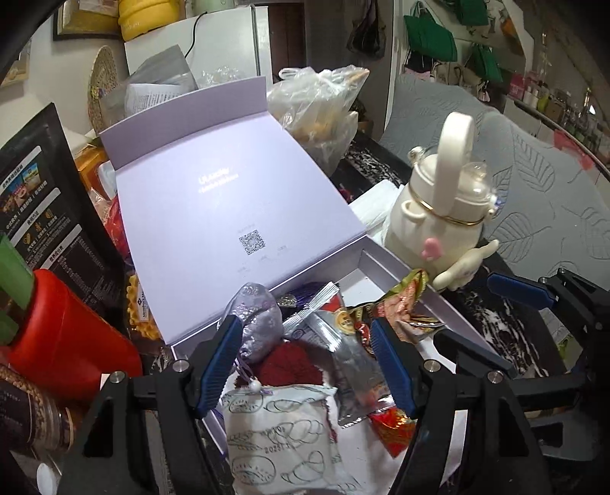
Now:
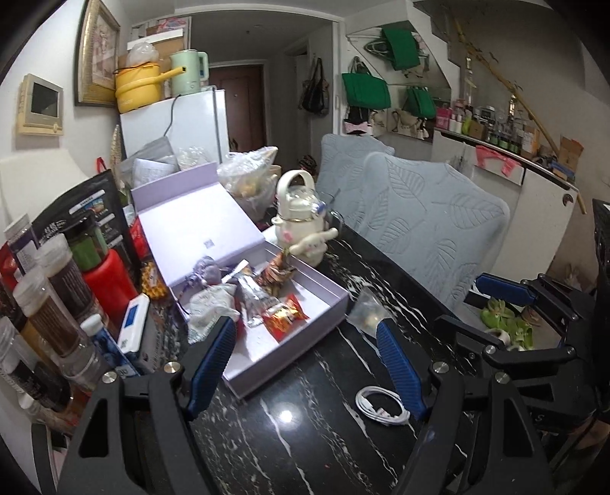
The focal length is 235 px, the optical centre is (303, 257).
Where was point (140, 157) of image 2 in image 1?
[137, 82]
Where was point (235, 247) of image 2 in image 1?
[307, 253]
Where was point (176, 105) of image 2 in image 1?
[201, 23]
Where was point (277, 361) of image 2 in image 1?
out of view
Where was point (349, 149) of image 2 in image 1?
[435, 97]
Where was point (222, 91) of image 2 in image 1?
[264, 9]
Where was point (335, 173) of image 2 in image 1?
[414, 123]
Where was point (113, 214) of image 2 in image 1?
[57, 189]
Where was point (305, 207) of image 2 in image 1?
[481, 199]
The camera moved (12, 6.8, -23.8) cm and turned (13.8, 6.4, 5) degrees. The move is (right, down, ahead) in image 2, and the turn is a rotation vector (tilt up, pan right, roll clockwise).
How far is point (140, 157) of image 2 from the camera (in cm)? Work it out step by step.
Same point in image 1: (137, 82)
Lens distortion: too large to triangulate
Depth ~ 51.1 cm
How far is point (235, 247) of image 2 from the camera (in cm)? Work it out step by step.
Same point in image 1: (307, 253)
Lens distortion: small
With the camera's turn undone = (307, 253) rotated by (-13.8, -6.4, -5) degrees = (283, 311)
Disparity in y = 311 - 247 = 64 px
Pixels from centre = 311 - 257 = 54 px
Depth = (focal length * move down - pixels from centre * move ahead) / disparity = (235 * 6.8 - 54 * (-23.8)) / 64 = (1598 - (-1285.2)) / 64 = 2883.2 / 64 = 45.0 cm
